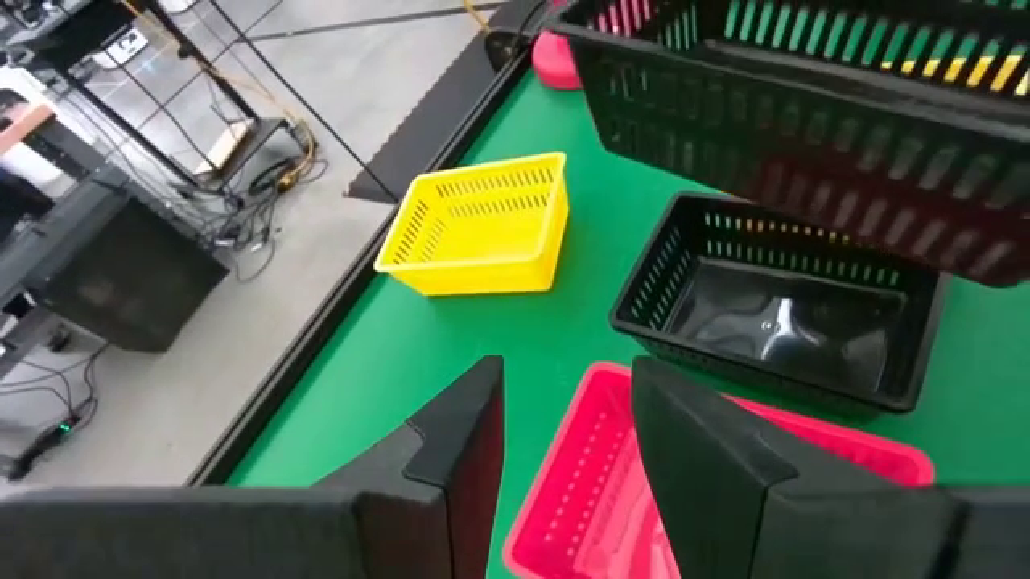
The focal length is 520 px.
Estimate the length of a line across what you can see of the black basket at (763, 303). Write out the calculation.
Actual span ~ 15.2 cm
Edge pixels: (641, 259), (928, 353)
Span in pixels = sqrt((928 - 641)**2 + (353 - 259)**2) = 302 px
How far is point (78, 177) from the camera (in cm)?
225.9
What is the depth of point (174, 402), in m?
1.929
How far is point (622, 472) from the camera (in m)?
0.303
